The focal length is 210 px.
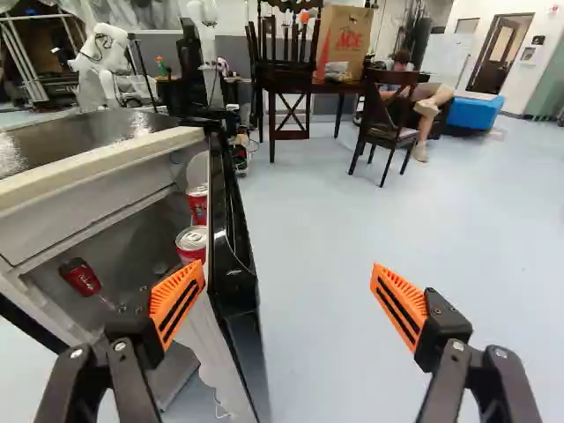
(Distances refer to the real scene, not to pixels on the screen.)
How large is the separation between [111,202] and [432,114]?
3.047 m

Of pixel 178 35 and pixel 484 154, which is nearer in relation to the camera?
pixel 178 35

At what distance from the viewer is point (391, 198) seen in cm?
183.6

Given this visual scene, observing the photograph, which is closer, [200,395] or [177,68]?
[200,395]

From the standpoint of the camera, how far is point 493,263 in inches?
49.77

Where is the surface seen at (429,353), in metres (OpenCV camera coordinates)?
(0.073, 0.070, 0.110)

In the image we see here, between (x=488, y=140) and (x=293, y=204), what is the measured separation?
13.062ft

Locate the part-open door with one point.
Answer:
(232, 268)

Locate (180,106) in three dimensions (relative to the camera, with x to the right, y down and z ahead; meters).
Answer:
(-1.335, -1.381, 2.481)

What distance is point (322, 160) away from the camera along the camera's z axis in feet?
8.004

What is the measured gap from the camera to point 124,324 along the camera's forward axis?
101 mm

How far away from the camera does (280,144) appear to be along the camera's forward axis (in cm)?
281.9

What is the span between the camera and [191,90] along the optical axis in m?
2.340

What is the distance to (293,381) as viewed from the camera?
2.473ft

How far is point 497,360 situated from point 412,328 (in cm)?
3.8

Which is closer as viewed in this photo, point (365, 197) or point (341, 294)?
point (341, 294)

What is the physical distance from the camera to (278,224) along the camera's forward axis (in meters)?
1.473

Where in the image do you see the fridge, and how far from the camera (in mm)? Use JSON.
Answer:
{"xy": [56, 207], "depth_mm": 353}

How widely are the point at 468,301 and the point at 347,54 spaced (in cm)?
249.9
